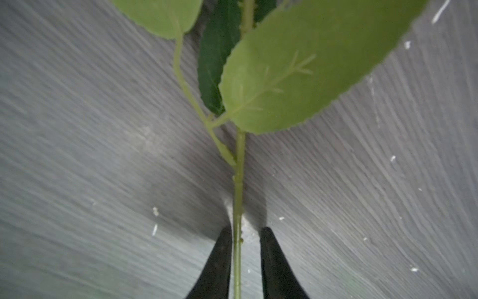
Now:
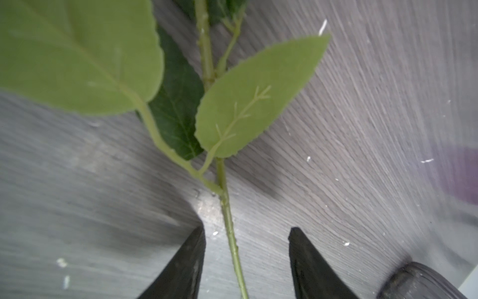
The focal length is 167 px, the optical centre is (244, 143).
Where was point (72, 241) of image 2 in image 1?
[167, 194]
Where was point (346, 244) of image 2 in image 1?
[414, 269]
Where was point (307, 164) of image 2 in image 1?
[390, 164]
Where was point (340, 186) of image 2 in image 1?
[422, 198]
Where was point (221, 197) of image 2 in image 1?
moved
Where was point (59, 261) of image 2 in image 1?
[154, 209]
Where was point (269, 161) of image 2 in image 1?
[350, 153]
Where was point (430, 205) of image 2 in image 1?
out of view
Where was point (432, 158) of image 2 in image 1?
out of view
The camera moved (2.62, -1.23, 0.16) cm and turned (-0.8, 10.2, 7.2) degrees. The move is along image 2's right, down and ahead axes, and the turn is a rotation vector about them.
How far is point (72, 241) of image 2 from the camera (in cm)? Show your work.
Match in image 1: (167, 194)
Lens distortion: small, but non-square pixels can throw off triangulation
Depth by eye: about 7.3 cm
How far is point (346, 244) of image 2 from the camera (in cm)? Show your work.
Match in image 1: (414, 269)
Lens distortion: small, but non-square pixels can throw off triangulation
Depth by eye: about 16.5 cm
